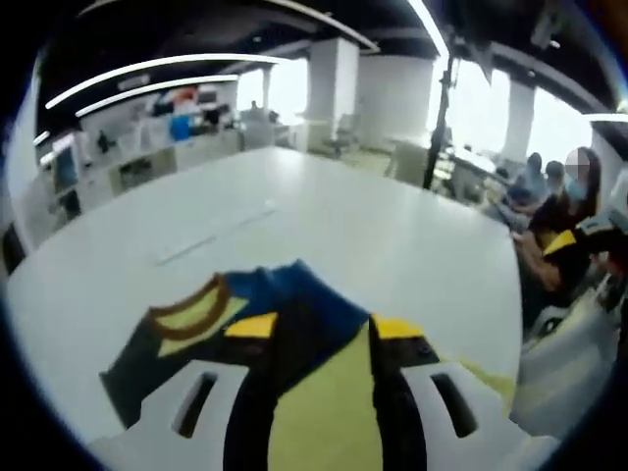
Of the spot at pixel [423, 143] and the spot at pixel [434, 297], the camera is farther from the spot at pixel [423, 143].
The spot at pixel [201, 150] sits 1.84 metres from the camera.
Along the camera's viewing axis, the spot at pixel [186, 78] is 3.64 metres out.
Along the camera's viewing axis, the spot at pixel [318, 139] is 3.75 metres out.
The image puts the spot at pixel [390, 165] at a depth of 2.37 metres.
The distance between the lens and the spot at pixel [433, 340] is 0.21 metres.
